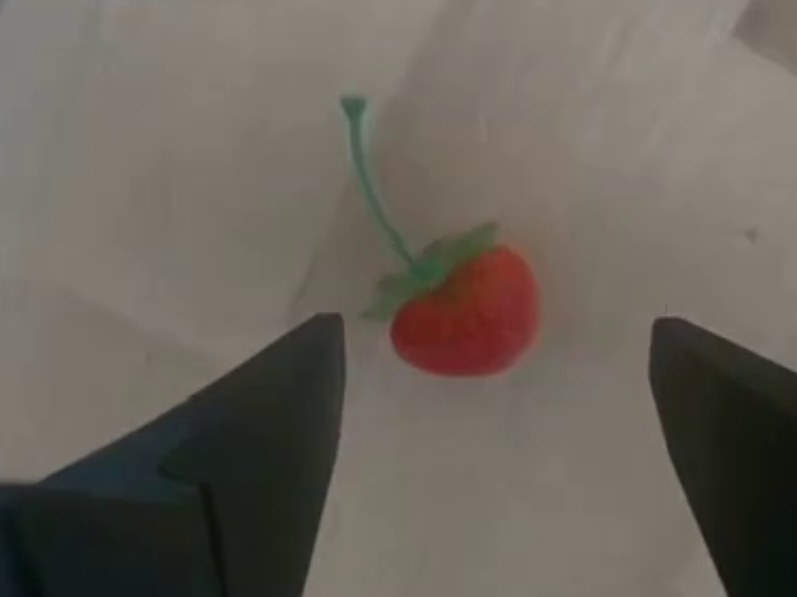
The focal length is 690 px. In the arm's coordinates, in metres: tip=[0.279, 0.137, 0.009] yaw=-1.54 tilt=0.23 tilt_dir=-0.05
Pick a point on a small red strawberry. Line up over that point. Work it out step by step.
Small red strawberry: pixel (464, 309)
Where the gripper would land: (485, 353)
Gap right in the image ≈ -0.004 m
Gap up in the image ≈ 0.007 m
Image right, in the arm's axes = (cos(yaw), sin(yaw)) = (cos(-1.54), sin(-1.54)) = (0.031, -1.000)
Image up, in the arm's axes = (-sin(yaw), cos(yaw)) = (1.000, 0.031)
Move = gap right · image right + gap up · image up = -0.004 · (0.031, -1.000) + 0.007 · (1.000, 0.031) = (0.007, 0.004) m
Target = tip + move = (0.279, 0.137) + (0.007, 0.004) = (0.286, 0.141) m
Length of the move = √(0.007² + 0.004²) = 0.008 m
Lined up already (within 0.02 m)? 0.008 < 0.02, so yes
